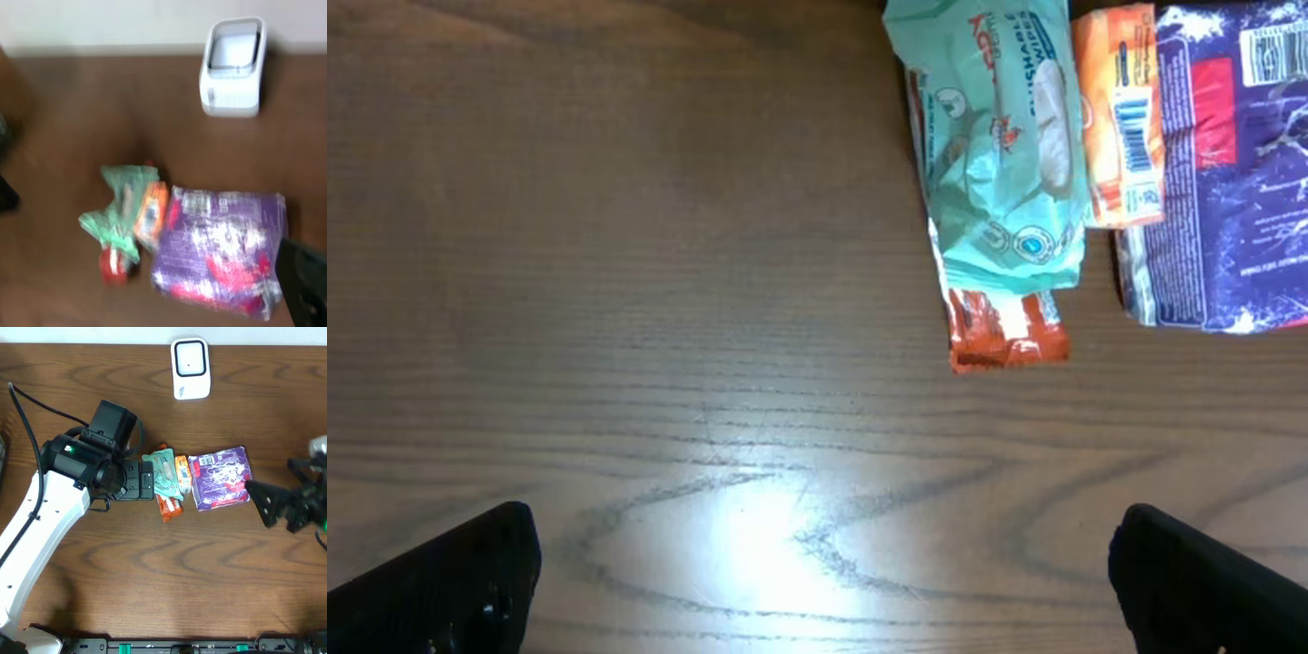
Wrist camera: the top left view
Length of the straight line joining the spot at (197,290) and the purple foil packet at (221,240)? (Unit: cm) 5.6 centimeters
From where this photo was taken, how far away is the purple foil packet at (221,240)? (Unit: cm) 31.4 centimeters
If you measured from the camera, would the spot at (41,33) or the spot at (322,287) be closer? the spot at (322,287)
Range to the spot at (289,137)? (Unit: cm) 44.3 centimeters
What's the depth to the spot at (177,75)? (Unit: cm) 59.4 centimeters
